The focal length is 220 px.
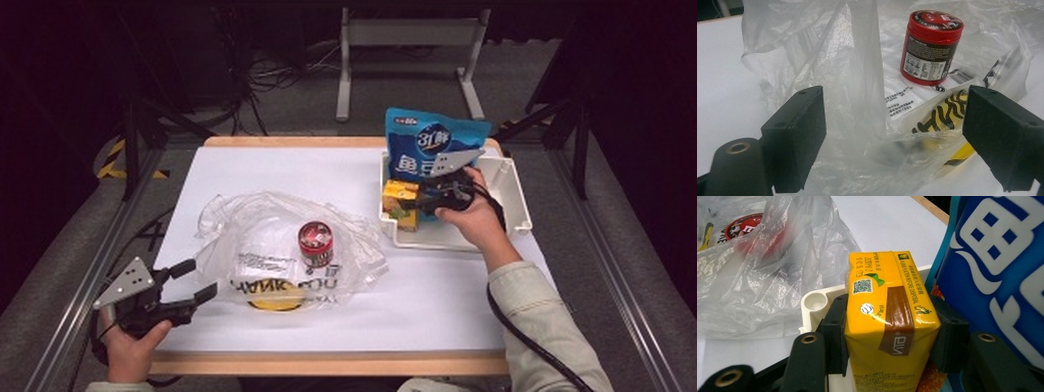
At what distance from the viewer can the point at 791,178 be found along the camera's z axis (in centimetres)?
7.7

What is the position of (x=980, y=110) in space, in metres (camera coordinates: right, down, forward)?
(0.049, 0.006, 0.095)

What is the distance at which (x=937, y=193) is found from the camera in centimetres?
17.7

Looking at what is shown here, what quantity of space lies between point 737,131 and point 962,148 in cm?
21.0

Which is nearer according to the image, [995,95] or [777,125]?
[777,125]

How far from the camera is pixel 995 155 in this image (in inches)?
3.36

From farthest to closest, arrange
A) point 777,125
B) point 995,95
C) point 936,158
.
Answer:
point 936,158, point 995,95, point 777,125

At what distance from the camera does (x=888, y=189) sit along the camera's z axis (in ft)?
0.553

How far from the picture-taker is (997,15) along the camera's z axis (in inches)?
11.14

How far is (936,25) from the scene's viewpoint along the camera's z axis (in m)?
0.245

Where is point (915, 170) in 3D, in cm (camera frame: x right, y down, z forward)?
(3.4, 5.4, 16.0)

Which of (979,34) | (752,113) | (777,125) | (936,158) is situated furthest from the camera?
(979,34)

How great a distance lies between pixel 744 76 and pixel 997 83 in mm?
293

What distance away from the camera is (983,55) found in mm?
307

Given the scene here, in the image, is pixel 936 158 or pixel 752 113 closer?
pixel 936 158

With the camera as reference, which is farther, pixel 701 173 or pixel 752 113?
pixel 752 113

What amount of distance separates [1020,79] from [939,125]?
127mm

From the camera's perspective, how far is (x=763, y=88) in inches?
10.15

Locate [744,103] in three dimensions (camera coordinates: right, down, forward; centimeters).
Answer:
(-13.6, 0.6, 24.4)

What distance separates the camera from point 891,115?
0.785ft

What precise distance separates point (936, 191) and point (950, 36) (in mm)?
162

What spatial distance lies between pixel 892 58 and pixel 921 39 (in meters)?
0.086

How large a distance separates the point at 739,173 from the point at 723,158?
0.011 metres
